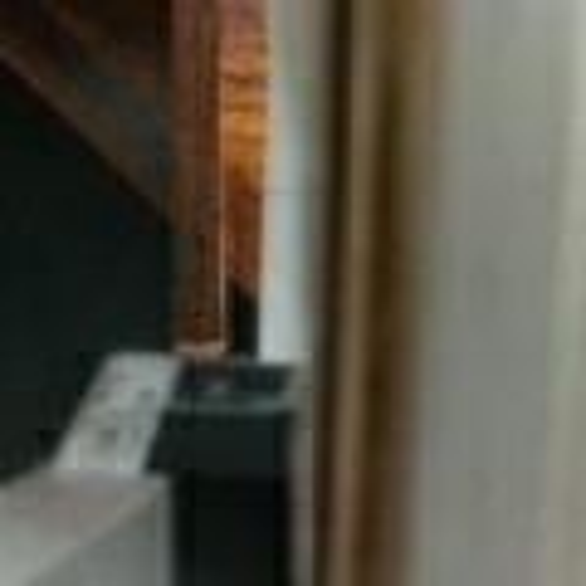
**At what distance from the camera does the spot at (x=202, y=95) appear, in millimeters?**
191

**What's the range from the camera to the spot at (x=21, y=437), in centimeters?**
61.9

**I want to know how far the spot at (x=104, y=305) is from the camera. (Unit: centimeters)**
61.8

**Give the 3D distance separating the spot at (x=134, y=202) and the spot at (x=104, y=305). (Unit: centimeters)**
8.9

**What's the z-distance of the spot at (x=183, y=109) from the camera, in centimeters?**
19.0

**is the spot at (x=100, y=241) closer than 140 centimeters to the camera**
Yep.

